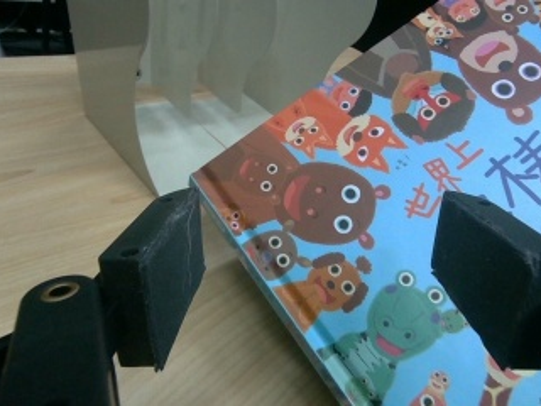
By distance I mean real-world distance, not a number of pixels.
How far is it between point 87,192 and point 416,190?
217mm

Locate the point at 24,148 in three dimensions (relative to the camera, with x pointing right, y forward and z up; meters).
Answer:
(-0.185, 0.283, 0.041)

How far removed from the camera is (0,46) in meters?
1.496

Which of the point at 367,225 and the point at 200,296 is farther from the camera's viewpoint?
the point at 200,296

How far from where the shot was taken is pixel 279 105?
390 millimetres

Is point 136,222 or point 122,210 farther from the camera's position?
point 122,210

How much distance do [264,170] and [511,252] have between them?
130 mm

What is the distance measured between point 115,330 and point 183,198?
35mm

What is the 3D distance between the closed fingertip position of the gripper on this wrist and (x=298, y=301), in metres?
0.065

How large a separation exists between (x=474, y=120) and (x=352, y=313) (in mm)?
115

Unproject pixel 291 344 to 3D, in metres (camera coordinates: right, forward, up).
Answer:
(0.012, 0.202, -0.078)

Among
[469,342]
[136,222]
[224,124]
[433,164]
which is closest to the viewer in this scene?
[136,222]

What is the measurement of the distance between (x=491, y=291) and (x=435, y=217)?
0.099 meters

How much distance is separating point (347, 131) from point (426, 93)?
47 millimetres

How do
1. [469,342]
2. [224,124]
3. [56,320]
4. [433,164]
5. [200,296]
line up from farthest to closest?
[224,124]
[200,296]
[433,164]
[469,342]
[56,320]

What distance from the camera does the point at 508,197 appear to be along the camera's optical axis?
168 mm

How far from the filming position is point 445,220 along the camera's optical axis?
0.093 metres

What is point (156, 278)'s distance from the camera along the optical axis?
0.071 meters

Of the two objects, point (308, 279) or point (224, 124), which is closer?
point (308, 279)

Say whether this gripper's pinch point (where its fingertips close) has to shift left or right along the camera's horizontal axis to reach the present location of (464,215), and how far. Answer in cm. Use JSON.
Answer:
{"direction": "right", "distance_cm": 3.1}

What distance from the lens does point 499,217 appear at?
0.264 ft

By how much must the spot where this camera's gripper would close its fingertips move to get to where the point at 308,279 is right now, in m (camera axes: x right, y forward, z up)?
(0.003, 0.055, -0.028)

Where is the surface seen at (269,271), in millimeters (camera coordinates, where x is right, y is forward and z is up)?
(0, 172, -32)

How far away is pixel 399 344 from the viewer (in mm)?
154

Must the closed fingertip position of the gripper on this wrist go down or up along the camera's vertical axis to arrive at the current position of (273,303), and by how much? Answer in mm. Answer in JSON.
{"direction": "down", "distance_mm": 39}

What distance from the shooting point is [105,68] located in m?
0.253

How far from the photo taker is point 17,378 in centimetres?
4.8
